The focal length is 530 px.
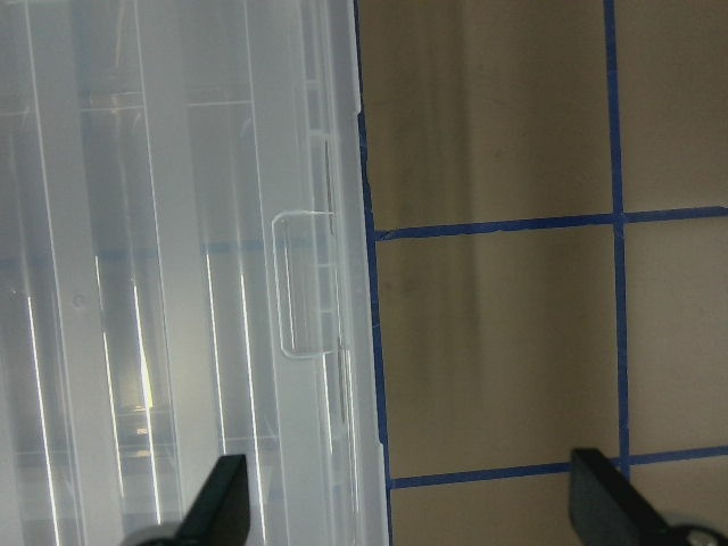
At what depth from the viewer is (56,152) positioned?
1.327 ft

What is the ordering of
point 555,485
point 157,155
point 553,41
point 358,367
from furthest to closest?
1. point 555,485
2. point 553,41
3. point 157,155
4. point 358,367

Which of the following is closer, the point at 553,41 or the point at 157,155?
the point at 157,155

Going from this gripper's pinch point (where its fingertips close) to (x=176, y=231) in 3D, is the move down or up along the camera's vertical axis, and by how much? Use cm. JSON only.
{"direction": "up", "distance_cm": 8.9}

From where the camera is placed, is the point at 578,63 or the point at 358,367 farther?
the point at 578,63

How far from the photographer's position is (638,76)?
49.3cm

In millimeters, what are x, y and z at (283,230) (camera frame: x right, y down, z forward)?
(-62, -32, 396)

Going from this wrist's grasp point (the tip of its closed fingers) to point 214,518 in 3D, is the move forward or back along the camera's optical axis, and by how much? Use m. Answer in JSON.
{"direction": "back", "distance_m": 0.045}

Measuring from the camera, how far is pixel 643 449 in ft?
1.727

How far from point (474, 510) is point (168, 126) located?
0.448 m

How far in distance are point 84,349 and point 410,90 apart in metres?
0.353

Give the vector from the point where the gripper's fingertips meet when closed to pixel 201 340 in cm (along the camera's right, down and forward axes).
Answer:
(-13.9, -0.5, 25.0)

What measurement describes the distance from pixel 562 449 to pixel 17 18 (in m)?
0.596

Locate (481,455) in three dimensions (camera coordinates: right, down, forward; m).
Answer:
(0.113, 0.179, 0.519)

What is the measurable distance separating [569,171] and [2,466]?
54.1 cm

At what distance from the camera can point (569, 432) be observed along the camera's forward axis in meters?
0.521

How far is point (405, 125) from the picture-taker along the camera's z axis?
1.595 feet

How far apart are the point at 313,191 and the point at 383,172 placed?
125 millimetres

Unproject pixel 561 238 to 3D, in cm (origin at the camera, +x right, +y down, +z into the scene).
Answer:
(18.5, -3.3, 50.3)

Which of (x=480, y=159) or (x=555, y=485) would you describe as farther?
(x=555, y=485)

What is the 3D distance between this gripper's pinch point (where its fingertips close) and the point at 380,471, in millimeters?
205

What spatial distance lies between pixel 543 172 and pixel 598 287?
0.123 m

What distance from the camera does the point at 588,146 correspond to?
0.497 metres

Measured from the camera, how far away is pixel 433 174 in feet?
1.613

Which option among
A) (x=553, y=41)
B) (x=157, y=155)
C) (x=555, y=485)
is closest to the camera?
(x=157, y=155)

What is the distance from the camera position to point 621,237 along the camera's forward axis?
50.6 cm

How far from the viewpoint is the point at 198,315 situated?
16.13 inches
